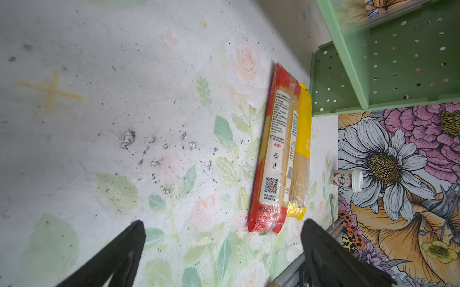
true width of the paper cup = 6 centimeters
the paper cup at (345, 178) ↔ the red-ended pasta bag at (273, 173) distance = 42 centimeters
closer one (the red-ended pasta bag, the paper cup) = The red-ended pasta bag
